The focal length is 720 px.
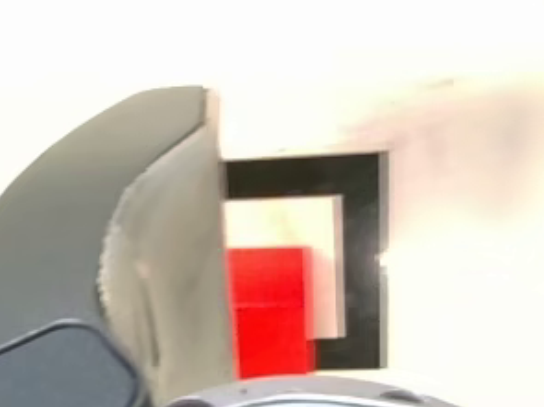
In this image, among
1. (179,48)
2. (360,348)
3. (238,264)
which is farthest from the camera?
(360,348)

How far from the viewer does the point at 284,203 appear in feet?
0.958

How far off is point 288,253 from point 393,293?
4.9 centimetres

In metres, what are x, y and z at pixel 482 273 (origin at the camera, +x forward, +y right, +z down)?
(0.305, 0.086, 0.028)

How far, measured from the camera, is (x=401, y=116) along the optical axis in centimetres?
27.4

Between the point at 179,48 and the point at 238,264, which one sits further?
the point at 238,264

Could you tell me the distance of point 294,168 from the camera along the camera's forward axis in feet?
0.934

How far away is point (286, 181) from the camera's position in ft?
0.943

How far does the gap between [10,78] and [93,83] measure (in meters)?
0.033

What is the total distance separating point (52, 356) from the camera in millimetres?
72

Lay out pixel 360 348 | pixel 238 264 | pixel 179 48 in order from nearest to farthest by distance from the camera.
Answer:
pixel 179 48
pixel 238 264
pixel 360 348

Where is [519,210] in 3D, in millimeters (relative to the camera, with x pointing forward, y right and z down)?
(292, 96, 2)

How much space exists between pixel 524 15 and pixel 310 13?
0.074 m

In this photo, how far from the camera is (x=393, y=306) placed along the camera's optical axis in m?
0.314

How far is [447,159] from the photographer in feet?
0.925

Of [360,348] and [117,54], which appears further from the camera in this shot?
[360,348]

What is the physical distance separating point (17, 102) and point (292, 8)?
11.3 cm

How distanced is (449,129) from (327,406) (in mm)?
226

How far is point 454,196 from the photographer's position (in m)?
0.289

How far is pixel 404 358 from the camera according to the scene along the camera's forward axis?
0.327 metres

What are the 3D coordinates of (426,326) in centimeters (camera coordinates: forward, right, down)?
(31.9, 6.6, 5.3)

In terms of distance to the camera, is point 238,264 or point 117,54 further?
point 238,264

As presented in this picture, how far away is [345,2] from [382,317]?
0.137 metres
